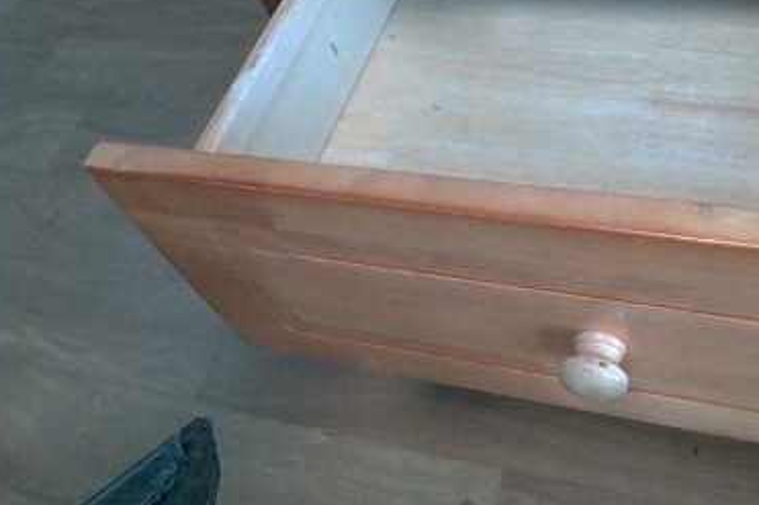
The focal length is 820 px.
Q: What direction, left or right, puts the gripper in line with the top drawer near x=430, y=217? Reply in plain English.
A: Should be left.
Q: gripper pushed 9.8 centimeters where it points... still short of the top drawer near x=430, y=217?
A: Yes
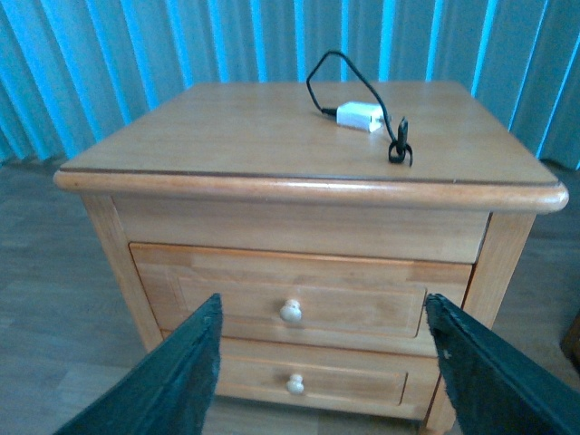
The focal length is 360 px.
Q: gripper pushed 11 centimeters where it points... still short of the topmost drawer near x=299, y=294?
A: Yes
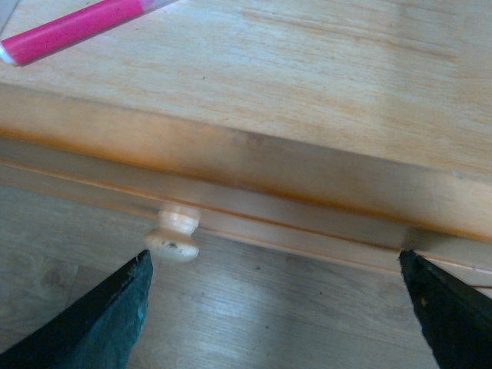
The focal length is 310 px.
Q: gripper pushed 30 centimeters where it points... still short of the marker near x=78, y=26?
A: No
